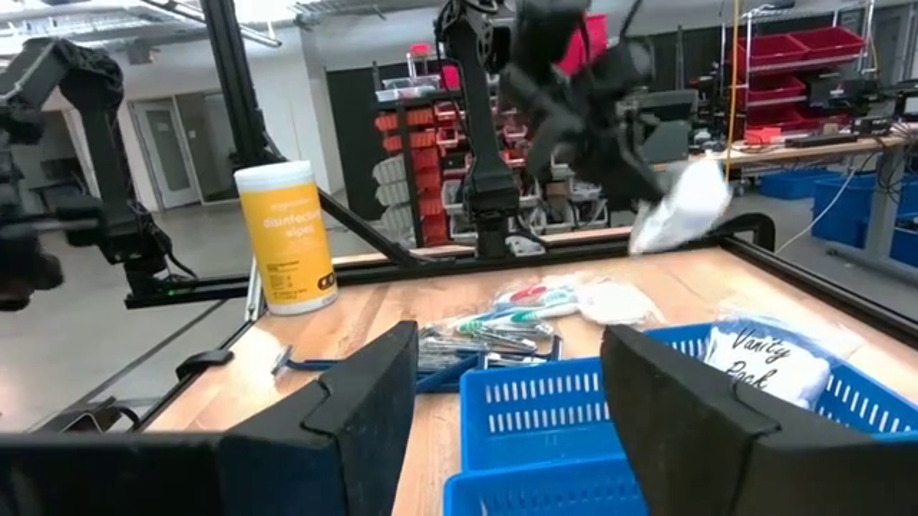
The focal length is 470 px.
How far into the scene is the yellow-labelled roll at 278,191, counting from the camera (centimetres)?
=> approximately 62.6cm
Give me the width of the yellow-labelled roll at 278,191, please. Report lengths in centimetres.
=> approximately 9.8cm
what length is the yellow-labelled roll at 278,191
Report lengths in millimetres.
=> approximately 209mm
